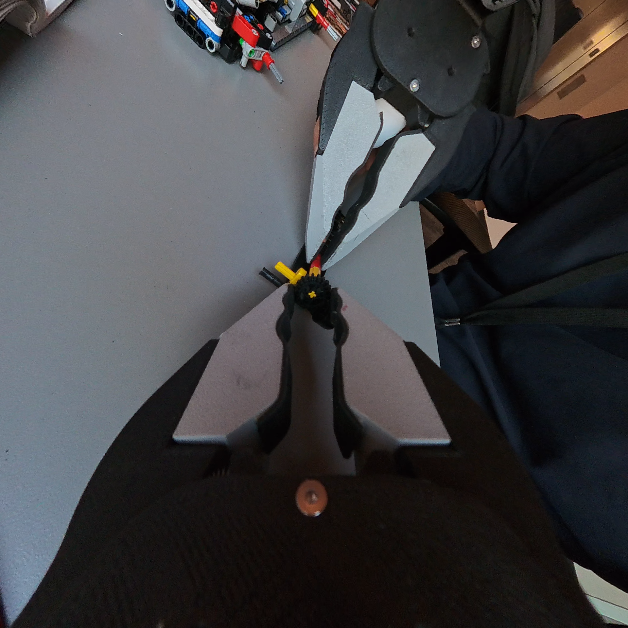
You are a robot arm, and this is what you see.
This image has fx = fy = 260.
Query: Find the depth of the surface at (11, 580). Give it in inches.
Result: Its depth is about 3.0 inches.
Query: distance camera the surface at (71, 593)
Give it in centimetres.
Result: Looks like 4.2 centimetres.
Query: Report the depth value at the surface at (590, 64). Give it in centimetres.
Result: The surface at (590, 64) sits about 377.9 centimetres away.
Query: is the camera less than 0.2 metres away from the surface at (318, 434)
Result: Yes.
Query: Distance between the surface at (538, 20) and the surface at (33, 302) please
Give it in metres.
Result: It comes to 1.481 metres.
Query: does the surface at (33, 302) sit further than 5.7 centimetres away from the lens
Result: Yes.
